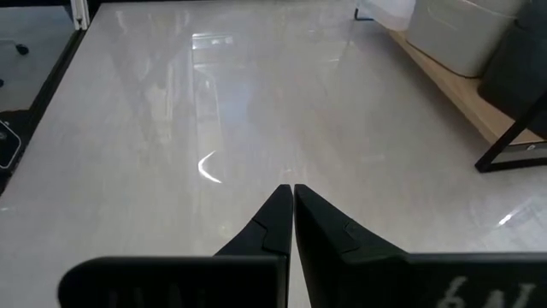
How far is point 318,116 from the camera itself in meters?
0.373

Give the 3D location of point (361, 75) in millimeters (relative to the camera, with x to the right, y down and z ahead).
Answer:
(142, -126, 447)

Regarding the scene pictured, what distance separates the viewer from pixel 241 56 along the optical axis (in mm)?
471

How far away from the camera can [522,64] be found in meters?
0.292

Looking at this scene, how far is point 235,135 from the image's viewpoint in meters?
0.343

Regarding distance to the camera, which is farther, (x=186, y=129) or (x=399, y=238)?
(x=186, y=129)

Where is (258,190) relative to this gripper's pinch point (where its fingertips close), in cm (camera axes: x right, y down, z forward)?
(-2.6, 1.8, 18.0)

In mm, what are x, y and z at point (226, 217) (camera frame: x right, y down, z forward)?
(-44, 60, 266)

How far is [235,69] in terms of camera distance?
0.443 m

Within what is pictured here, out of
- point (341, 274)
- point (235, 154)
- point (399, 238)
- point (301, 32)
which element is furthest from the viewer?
point (301, 32)

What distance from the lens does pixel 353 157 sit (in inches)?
12.82

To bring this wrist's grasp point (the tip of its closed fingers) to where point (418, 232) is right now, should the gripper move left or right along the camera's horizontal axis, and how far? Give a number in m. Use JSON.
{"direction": "right", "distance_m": 0.128}

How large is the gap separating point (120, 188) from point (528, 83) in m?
0.436

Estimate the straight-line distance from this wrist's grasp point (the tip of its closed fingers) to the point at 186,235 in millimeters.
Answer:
177

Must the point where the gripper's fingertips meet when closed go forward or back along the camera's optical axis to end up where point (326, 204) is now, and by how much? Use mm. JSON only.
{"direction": "back", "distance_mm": 21}

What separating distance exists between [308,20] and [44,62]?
47.5 cm

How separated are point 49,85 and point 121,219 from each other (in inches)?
10.65

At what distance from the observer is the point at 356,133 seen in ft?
1.164

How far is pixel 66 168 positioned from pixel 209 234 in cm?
18.0

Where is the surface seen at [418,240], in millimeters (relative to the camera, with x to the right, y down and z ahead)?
(135, 80, 259)

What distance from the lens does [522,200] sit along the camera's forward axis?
0.296 metres

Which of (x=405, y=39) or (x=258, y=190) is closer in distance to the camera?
(x=258, y=190)

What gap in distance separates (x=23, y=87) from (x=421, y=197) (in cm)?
53.2

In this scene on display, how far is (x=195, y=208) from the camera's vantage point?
272 millimetres

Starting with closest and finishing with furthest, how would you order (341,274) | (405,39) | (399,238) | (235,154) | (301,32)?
1. (341,274)
2. (399,238)
3. (235,154)
4. (405,39)
5. (301,32)

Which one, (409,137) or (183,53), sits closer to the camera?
(409,137)

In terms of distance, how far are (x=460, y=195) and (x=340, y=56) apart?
299mm
